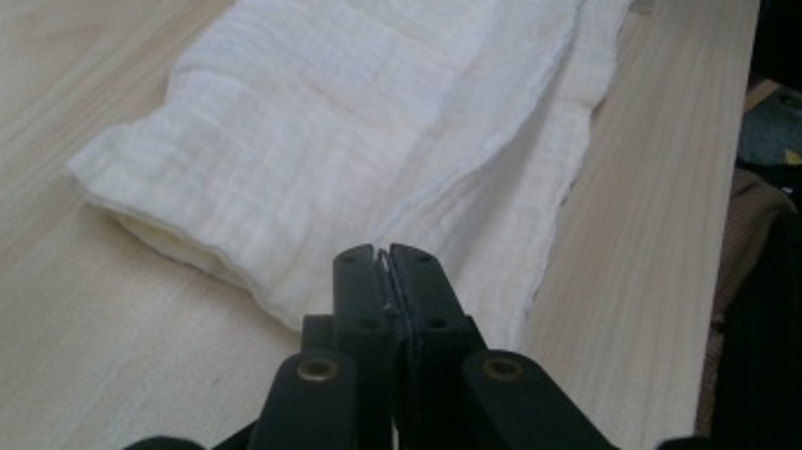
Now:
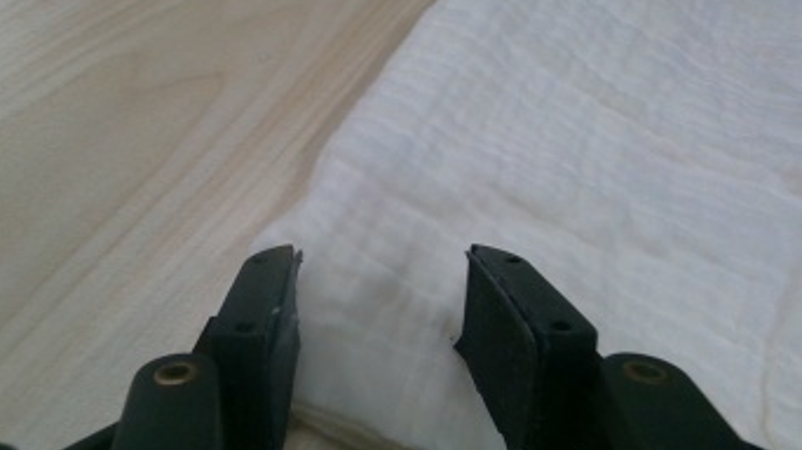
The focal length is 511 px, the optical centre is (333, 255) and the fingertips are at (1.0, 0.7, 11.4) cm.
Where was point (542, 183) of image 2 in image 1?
[344, 83]
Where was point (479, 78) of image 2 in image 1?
[296, 13]
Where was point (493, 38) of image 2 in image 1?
out of view
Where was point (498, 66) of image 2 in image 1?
[313, 7]
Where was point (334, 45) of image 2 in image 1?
[190, 3]
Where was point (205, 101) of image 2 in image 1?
[84, 46]
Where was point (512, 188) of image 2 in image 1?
[317, 81]
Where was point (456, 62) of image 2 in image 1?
[277, 4]
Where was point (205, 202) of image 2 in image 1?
[80, 112]
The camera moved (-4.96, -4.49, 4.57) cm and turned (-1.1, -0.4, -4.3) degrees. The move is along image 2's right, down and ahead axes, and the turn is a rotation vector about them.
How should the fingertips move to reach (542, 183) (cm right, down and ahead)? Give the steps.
Same point in image 1: (344, 83)
Lens distortion: small
With the camera's turn undone = (344, 83) rotated by (1.1, 0.4, 4.3) degrees = (361, 73)
Shift in x = 361 - 542 = -181 px
Pixels from centre = 361 - 333 = 28 px
Depth = (focal length × move right - pixels from centre × move ahead) / shift = (511 × (-4.96) - 28 × 4.57) / (-181) = (-2534.56 - 127.96) / (-181) = -2662.52 / (-181) = 14.7 cm
Right of the camera = (x - centre x) × depth / focal length = (542 - 333) × 14.7 / 511 = 6.0 cm
Down from the camera = (y - centre y) × depth / focal length = (183 - 255) × 14.7 / 511 = -2.1 cm
From the fingertips = (right, down, depth) - fingertips = (6.0, -2.1, 14.7) - (1.0, 0.7, 11.4) = (5.0, -2.8, 3.3) cm
Is that point where the fingertips would close? no
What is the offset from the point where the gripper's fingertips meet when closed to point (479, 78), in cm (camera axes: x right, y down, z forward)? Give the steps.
Same point in image 1: (296, 13)
Lens distortion: small
With the camera's turn undone = (296, 13) rotated by (1.1, 0.4, 4.3) degrees = (318, -1)
Shift in x = 318 - 479 = -161 px
Pixels from centre = 318 - 333 = -15 px
Depth = (focal length × move right - pixels from centre × move ahead) / shift = (511 × (-4.96) - (-15) × 4.57) / (-161) = (-2534.56 - (-68.55)) / (-161) = -2466.01 / (-161) = 15.3 cm
Right of the camera = (x - centre x) × depth / focal length = (479 - 333) × 15.3 / 511 = 4.4 cm
Down from the camera = (y - centre y) × depth / focal length = (78 - 255) × 15.3 / 511 = -5.3 cm
From the fingertips = (right, down, depth) - fingertips = (4.4, -5.3, 15.3) - (1.0, 0.7, 11.4) = (3.4, -6.0, 3.9) cm
Is that point where the fingertips would close? no
